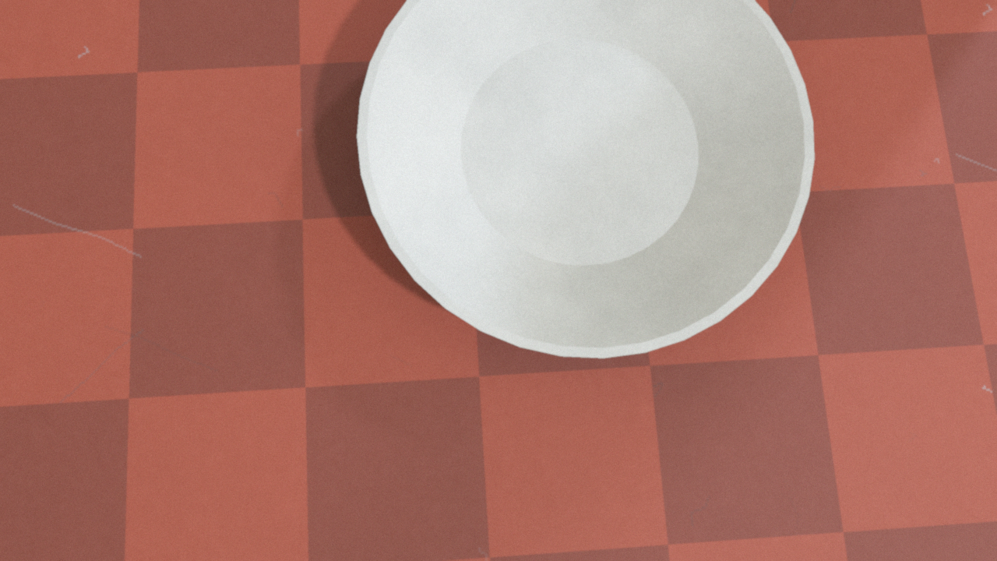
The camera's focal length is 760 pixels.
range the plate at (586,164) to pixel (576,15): 5.2 centimeters
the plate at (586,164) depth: 25.5 centimeters
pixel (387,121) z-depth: 24.1 centimeters
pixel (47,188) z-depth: 25.3 centimeters
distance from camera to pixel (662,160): 25.6 centimeters
